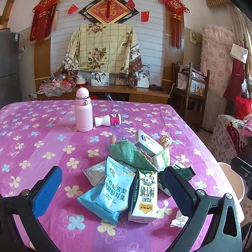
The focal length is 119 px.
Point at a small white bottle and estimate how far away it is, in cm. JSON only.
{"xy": [108, 121], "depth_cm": 49.0}
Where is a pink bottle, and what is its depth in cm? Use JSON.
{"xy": [83, 110], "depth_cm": 42.0}
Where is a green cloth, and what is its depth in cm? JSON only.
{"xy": [129, 155], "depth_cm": 27.8}
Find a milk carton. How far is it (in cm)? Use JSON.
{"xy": [144, 196], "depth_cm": 20.4}
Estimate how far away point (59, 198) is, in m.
0.222
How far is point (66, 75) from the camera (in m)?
1.397
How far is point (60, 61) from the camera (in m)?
1.463
